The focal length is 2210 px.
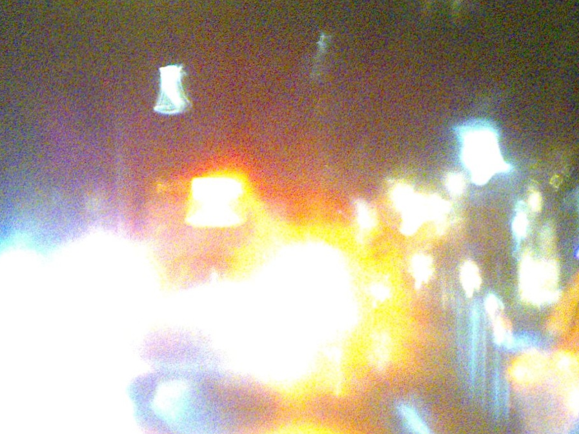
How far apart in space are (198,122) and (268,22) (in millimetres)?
3354

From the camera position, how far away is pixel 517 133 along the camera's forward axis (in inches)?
2040

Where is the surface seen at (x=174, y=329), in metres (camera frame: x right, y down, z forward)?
(-0.95, 0.93, 18.31)

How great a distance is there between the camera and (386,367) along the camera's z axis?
2191 cm

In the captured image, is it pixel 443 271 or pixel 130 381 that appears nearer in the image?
pixel 130 381

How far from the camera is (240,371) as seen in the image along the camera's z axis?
60.1ft

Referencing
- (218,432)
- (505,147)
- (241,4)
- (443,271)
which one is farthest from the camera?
(241,4)

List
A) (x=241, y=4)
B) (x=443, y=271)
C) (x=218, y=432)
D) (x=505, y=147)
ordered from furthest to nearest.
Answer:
(x=241, y=4)
(x=505, y=147)
(x=443, y=271)
(x=218, y=432)

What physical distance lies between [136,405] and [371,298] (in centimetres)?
220

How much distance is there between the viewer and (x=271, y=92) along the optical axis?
63535 millimetres

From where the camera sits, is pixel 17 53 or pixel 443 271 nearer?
pixel 443 271

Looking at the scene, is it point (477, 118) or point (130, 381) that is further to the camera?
point (477, 118)

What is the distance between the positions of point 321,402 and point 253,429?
1.96ft

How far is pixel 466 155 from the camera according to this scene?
51980 mm

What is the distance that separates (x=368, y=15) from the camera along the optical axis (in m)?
60.3

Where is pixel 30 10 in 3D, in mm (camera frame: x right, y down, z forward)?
(-7263, -5742, 61966)

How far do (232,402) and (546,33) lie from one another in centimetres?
2886

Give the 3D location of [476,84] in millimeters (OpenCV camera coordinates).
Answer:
(4370, -3079, 51804)

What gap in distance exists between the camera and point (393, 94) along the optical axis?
62.5m

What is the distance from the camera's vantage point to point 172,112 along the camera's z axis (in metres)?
61.0

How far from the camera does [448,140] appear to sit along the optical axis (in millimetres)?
52025

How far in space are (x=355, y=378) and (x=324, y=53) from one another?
4478cm

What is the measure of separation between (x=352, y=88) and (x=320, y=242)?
4566 centimetres
